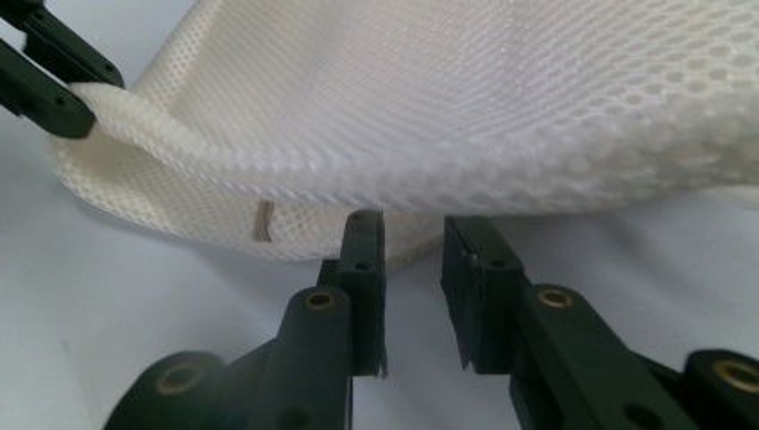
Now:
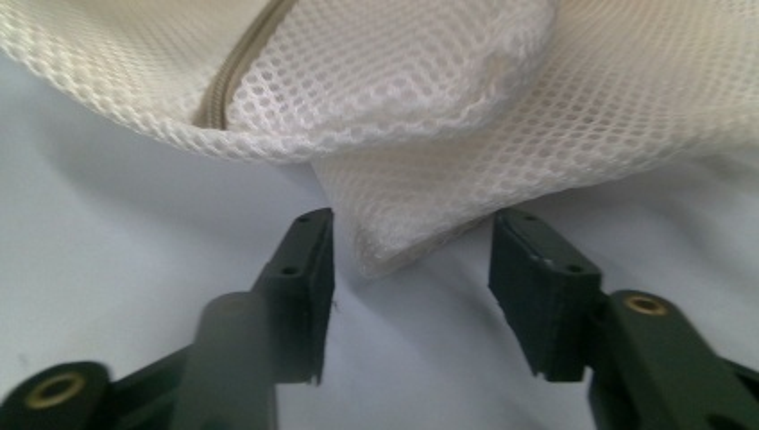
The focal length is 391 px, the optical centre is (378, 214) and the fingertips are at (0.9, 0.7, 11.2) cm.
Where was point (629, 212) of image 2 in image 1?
[574, 225]
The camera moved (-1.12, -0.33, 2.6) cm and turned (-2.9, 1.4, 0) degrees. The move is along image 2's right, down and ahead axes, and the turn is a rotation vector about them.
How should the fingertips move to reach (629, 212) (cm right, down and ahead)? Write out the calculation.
In image 1: (574, 225)
Lens distortion: small
Corrected for the turn = (574, 225) rotated by (2.9, -1.4, 0) degrees = (562, 205)
Disparity in x = 562 - 629 = -67 px
Pixels from centre = 562 - 378 = 184 px
Depth = (focal length * move right - pixels from centre * move ahead) / disparity = (391 * (-1.12) - 184 * 2.6) / (-67) = (-437.92 - 478.4) / (-67) = -916.32 / (-67) = 13.7 cm
Right of the camera = (x - centre x) * depth / focal length = (629 - 378) * 13.7 / 391 = 8.8 cm
Down from the camera = (y - centre y) * depth / focal length = (212 - 214) * 13.7 / 391 = -0.1 cm
Offset = (right, down, depth) - fingertips = (8.8, -0.1, 13.7) - (0.9, 0.7, 11.2) = (7.9, -0.8, 2.5) cm
Is that point where the fingertips would close? no
